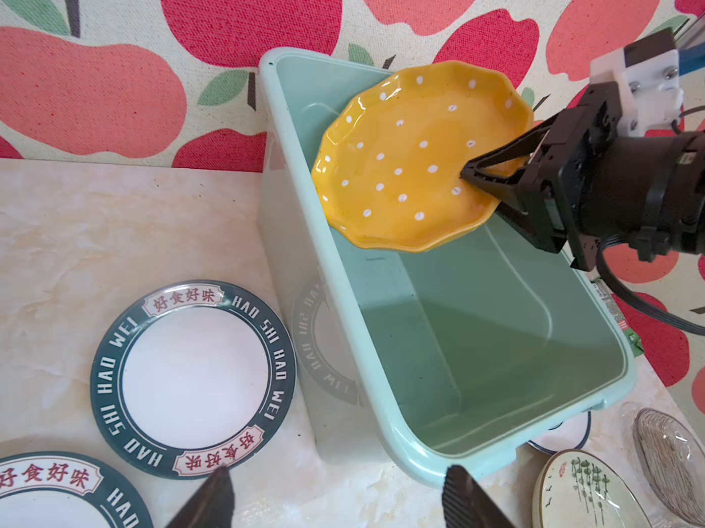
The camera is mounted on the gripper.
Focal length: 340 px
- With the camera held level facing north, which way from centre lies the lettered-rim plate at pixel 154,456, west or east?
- west
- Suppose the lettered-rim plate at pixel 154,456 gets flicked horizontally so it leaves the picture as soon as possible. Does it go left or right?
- left
